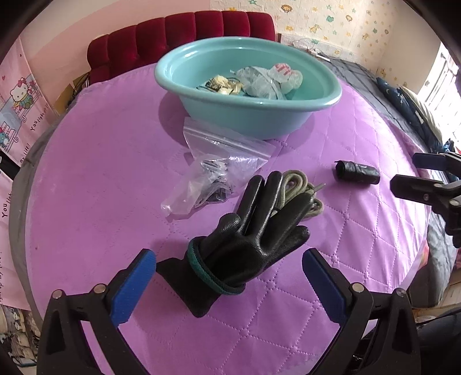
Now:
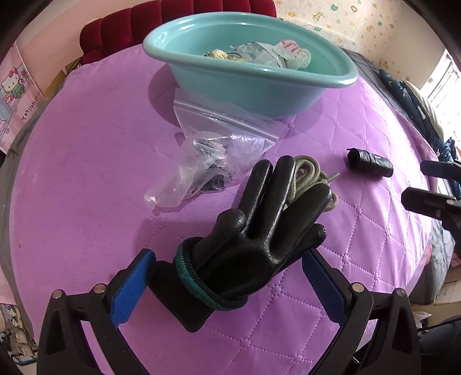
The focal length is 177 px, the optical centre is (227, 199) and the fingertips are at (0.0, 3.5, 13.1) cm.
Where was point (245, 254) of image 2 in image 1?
[240, 248]
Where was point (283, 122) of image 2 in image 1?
[277, 141]
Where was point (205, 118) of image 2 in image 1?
[209, 142]
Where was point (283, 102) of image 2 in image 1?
[274, 125]
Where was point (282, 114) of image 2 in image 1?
[275, 135]
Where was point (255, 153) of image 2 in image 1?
[250, 170]
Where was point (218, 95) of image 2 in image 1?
[220, 121]
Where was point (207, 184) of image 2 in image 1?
[212, 196]
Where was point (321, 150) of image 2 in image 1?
[311, 164]
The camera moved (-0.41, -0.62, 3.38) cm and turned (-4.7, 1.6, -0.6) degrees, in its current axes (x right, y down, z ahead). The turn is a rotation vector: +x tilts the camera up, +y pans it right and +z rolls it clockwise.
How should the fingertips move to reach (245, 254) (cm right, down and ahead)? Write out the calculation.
In image 1: (240, 248)
Lens distortion: small
With the camera's turn undone = (240, 248) rotated by (4.7, -1.6, 0.6) degrees = (234, 233)
Parallax in y = 233 - 254 = -21 px
Pixels from centre = 233 - 199 = 34 px
Depth = (focal length * move down - pixels from centre * move ahead) / parallax = (177 * (-0.62) - 34 * 3.38) / (-21) = (-109.74 - 114.92) / (-21) = -224.66 / (-21) = 10.7 cm
Right of the camera = (x - centre x) * depth / focal length = (245 - 227) * 10.7 / 177 = 1.1 cm
Down from the camera = (y - centre y) * depth / focal length = (254 - 199) * 10.7 / 177 = 3.3 cm
From the fingertips = (right, down, depth) - fingertips = (1.1, 3.3, 10.7) - (0.0, 3.5, 13.1) = (1.1, -0.2, -2.4) cm
If I closed now, would that point be between the fingertips? yes
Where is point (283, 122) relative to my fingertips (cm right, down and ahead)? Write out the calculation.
In image 1: (277, 141)
Lens distortion: too large to triangulate
Depth by eye ≈ 20.4 cm
Right of the camera ≈ 7.2 cm
Down from the camera ≈ -9.9 cm
From the fingertips = (right, down, depth) - fingertips = (7.2, -9.9, 20.4) - (0.0, 3.5, 13.1) = (7.2, -13.4, 7.3) cm
If I closed now, would that point be between the fingertips? no
